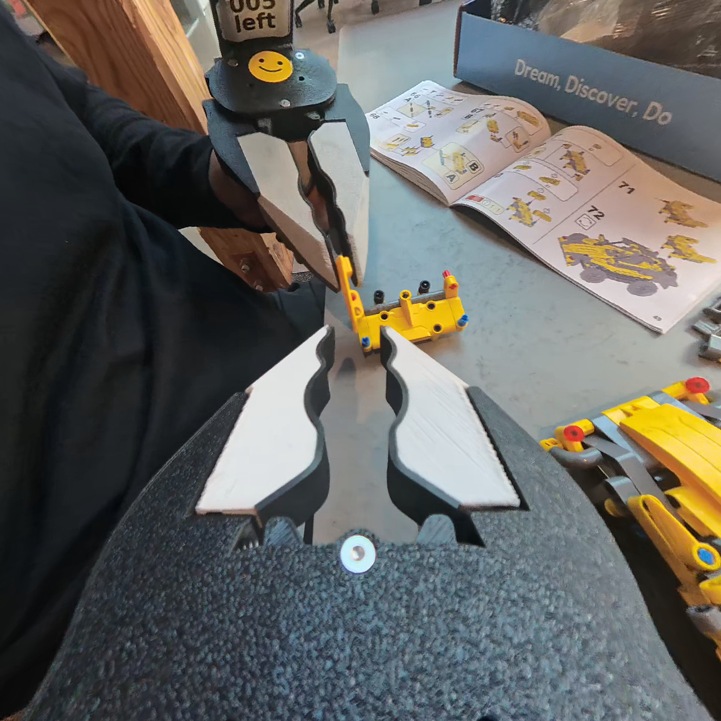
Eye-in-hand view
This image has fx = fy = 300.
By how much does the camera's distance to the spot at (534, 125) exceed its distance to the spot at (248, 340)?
5.2 centimetres
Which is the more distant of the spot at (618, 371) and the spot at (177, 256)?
The spot at (177, 256)
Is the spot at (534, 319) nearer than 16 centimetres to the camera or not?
No
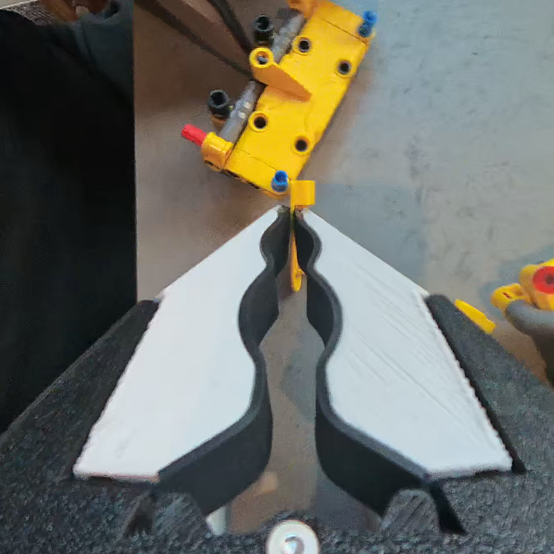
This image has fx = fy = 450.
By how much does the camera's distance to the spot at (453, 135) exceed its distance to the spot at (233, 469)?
8.9 centimetres
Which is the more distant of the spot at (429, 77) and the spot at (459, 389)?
The spot at (429, 77)
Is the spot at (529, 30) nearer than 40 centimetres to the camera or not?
Yes
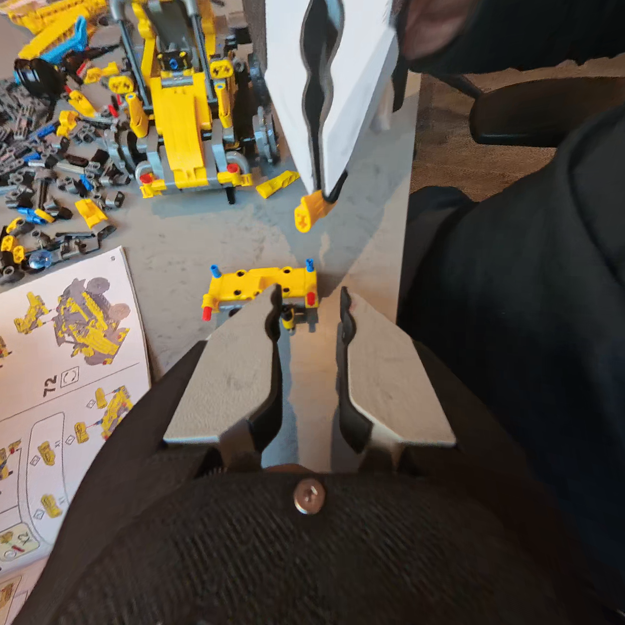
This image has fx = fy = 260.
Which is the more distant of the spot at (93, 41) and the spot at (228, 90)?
The spot at (93, 41)
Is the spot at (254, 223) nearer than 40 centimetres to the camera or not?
Yes
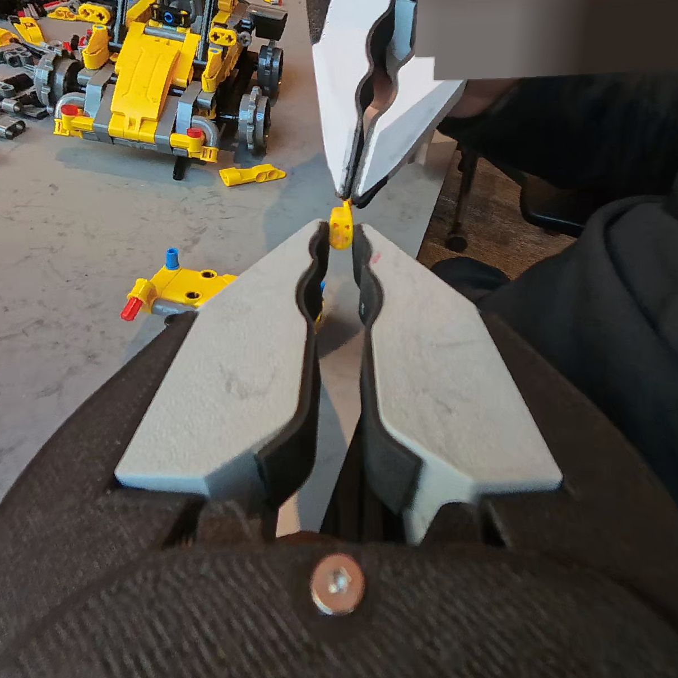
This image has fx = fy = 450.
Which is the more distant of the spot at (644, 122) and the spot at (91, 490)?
The spot at (644, 122)
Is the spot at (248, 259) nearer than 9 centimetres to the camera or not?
No
